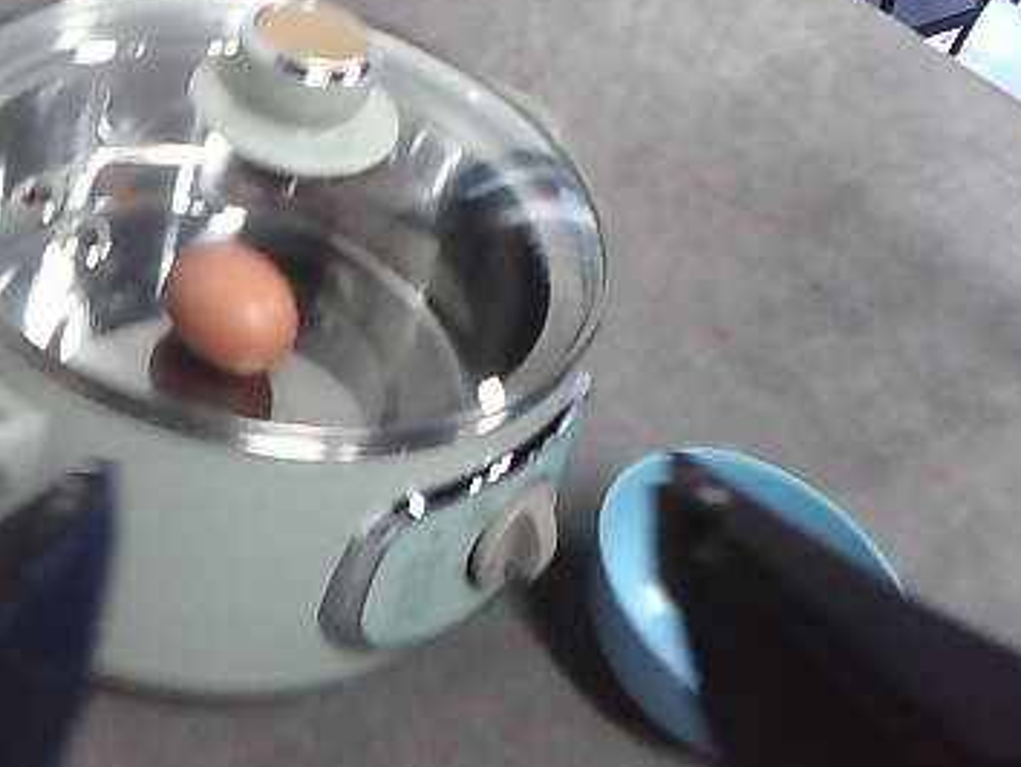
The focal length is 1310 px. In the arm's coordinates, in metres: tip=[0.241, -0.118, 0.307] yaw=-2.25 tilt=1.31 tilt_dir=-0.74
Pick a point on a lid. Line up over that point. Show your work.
Lid: at (119, 125)
Spot straight below the gripper: below the image
Gap right in the image ≈ -0.064 m
Gap up in the image ≈ 0.328 m
Image right, in the arm's axes = (cos(yaw), sin(yaw)) = (cos(-2.25), sin(-2.25)) = (-0.628, -0.778)
Image up, in the arm's axes = (-sin(yaw), cos(yaw)) = (0.778, -0.628)
Move = gap right * image right + gap up * image up = -0.064 * (-0.628, -0.778) + 0.328 * (0.778, -0.628) = (0.295, -0.156) m
Goal = tip + move = (0.241, -0.118) + (0.295, -0.156) = (0.536, -0.274) m
Distance to move = sqrt(0.295^2 + (-0.156)^2) = 0.334 m
Lined up before the move (within 0.02 m)? 0.334 >= 0.02, so no
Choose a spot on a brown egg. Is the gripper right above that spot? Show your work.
Brown egg: at (229, 298)
Spot straight below the gripper: below the image
Gap right in the image ≈ -0.013 m
Gap up in the image ≈ 0.288 m
Image right, in the arm's axes = (cos(yaw), sin(yaw)) = (cos(-2.25), sin(-2.25)) = (-0.628, -0.778)
Image up, in the arm's axes = (-sin(yaw), cos(yaw)) = (0.778, -0.628)
Move = gap right * image right + gap up * image up = -0.013 * (-0.628, -0.778) + 0.288 * (0.778, -0.628) = (0.232, -0.171) m
Goal = tip + move = (0.241, -0.118) + (0.232, -0.171) = (0.473, -0.289) m
Distance to move = sqrt(0.232^2 + (-0.171)^2) = 0.288 m
Lined up (within 0.02 m)? 0.288 >= 0.02, so no
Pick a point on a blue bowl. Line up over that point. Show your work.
Blue bowl: at (633, 606)
Spot straight below the gripper: below the image
Gap right in the image ≈ 0.153 m
Gap up in the image ≈ 0.223 m
Image right, in the arm's axes = (cos(yaw), sin(yaw)) = (cos(-2.25), sin(-2.25)) = (-0.628, -0.778)
Image up, in the arm's axes = (-sin(yaw), cos(yaw)) = (0.778, -0.628)
Move = gap right * image right + gap up * image up = 0.153 * (-0.628, -0.778) + 0.223 * (0.778, -0.628) = (0.077, -0.259) m
Goal = tip + move = (0.241, -0.118) + (0.077, -0.259) = (0.318, -0.377) m
Distance to move = sqrt(0.077^2 + (-0.259)^2) = 0.270 m
Lined up before the move (within 0.02 m)? 0.270 >= 0.02, so no
